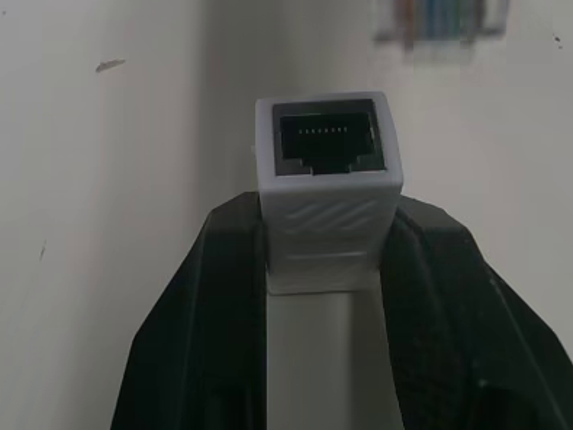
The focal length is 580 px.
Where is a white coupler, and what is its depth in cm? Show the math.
Location: (328, 183)
Endpoints: (260, 199), (401, 188)
Span in pixels = sqrt((401 - 260)^2 + (199 - 188)^2) = 141 px
Physical span: about 2.0 cm
Depth = focal length * physical span / span in pixels = 580 * 2.0 / 141 = 8.2 cm
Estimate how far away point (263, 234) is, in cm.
8.5
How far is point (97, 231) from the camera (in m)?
0.113
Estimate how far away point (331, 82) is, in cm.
13.0
